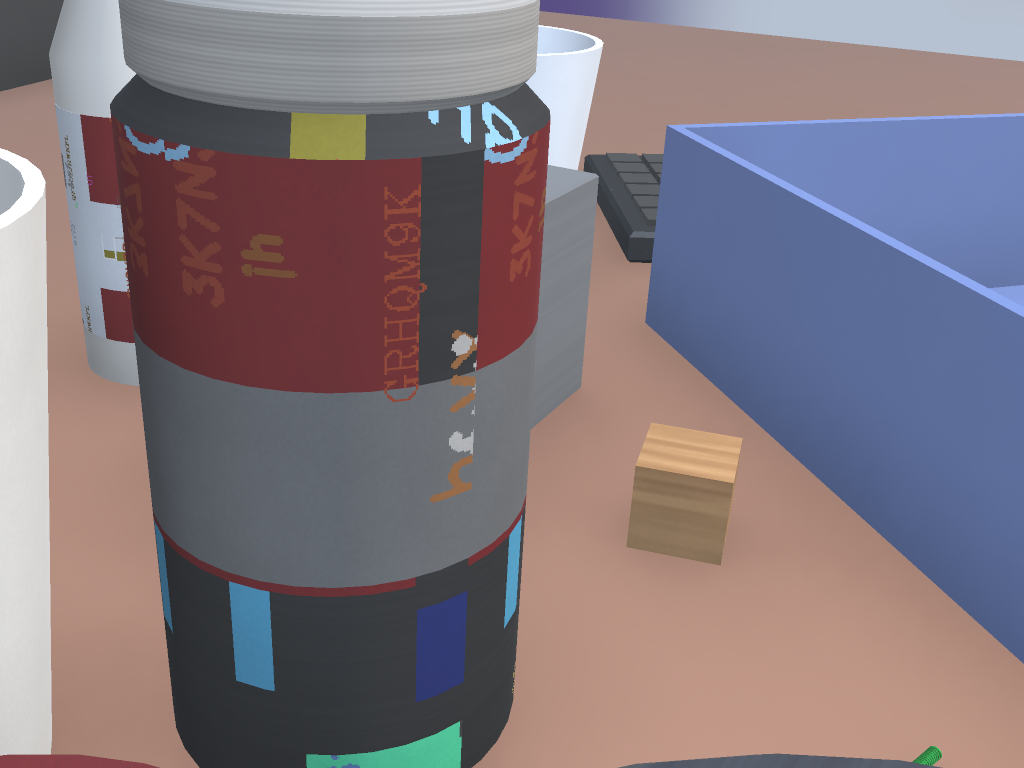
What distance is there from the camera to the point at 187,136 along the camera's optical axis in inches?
6.07

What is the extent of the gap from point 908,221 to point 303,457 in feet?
1.12

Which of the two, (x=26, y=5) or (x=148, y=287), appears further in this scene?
(x=26, y=5)

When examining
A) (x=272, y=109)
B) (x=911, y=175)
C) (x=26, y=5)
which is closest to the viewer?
(x=272, y=109)

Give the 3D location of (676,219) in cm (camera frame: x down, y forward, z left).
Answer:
(-5.8, 39.7, -5.8)

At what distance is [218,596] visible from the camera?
0.613ft

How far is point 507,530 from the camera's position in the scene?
199 millimetres

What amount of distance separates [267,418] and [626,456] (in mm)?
183

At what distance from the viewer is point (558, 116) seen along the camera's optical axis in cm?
43.0

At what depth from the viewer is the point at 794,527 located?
1.005ft

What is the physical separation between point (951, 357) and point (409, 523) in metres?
0.15

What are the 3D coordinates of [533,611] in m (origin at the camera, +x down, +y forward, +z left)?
(0.054, 0.268, -0.005)

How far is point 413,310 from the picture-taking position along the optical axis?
0.536 ft

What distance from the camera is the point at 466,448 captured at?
0.18 metres

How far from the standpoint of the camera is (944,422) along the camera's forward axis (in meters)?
0.28

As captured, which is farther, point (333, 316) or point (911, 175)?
point (911, 175)
